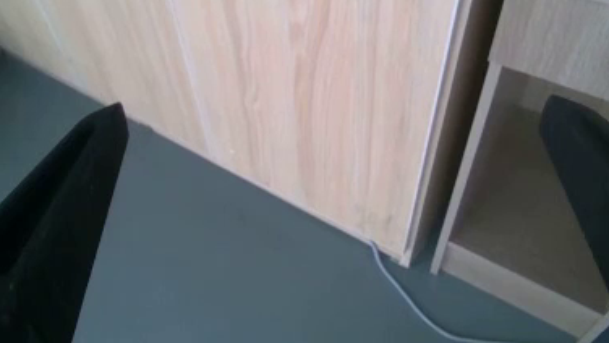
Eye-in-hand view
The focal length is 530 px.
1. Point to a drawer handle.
No drawer handle in view
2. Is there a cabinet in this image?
Yes
